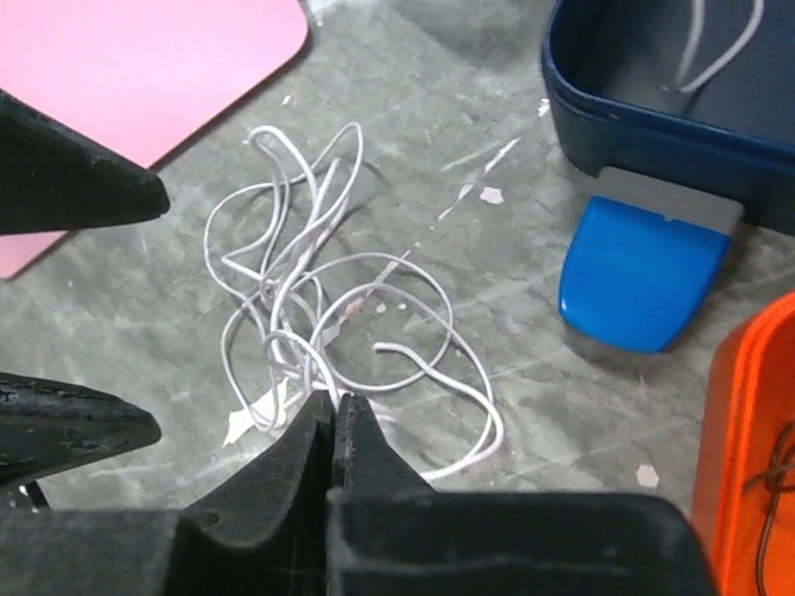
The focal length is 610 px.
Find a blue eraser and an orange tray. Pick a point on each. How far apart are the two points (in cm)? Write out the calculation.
Blue eraser: at (652, 240), depth ~ 18.4 cm
Orange tray: at (787, 376), depth ~ 18.2 cm
Offset across the image ~ 5.8 cm
Depth offset = 18.4 - 18.2 = 0.2 cm
Distance = sqrt(offset across the image**2 + depth offset**2) = sqrt(5.8**2 + 0.2**2) = 5.8 cm
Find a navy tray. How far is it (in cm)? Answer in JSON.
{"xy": [755, 140], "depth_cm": 14.3}
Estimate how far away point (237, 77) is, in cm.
27.4
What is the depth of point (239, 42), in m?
0.277
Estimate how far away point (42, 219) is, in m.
0.162
